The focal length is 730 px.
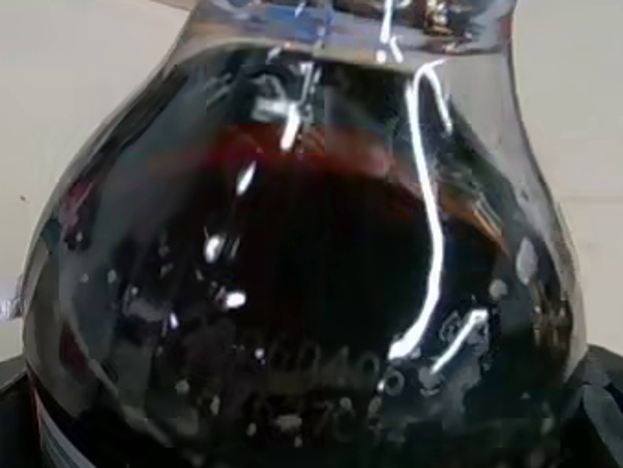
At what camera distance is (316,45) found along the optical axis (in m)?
0.066

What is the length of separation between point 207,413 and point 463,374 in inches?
0.87

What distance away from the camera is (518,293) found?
0.223ft

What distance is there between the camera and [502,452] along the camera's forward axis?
66mm

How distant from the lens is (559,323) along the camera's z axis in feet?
0.233

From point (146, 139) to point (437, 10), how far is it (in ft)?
0.094

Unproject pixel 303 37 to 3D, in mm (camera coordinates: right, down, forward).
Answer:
(-1, -17, 66)

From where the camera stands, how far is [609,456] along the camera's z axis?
0.072 metres

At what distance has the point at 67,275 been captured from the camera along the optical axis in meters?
0.066

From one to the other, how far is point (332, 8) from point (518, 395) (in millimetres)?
37

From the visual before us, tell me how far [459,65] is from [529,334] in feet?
0.081

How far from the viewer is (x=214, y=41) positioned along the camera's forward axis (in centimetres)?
7.0

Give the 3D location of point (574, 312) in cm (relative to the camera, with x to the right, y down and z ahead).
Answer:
(2.5, 0.8, 7.4)

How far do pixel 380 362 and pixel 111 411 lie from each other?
0.023m

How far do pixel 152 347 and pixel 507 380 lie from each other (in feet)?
0.102

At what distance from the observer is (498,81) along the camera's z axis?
72 mm

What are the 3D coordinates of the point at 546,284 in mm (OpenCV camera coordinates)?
(21, 5, 70)

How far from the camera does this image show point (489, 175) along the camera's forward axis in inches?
2.76
